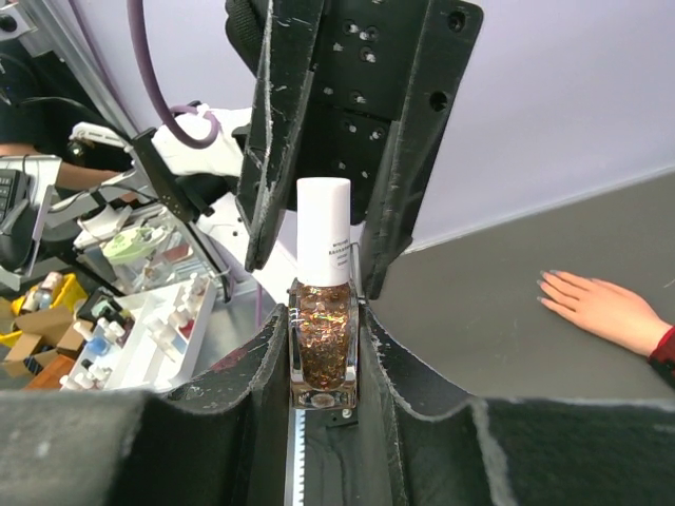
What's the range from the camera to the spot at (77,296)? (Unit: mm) 2449
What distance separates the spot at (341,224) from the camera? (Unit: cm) 11.7
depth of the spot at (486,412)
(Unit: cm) 3.8
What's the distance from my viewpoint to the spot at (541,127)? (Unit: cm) 74.2
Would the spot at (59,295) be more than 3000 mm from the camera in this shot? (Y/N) N
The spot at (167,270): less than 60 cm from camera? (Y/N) N
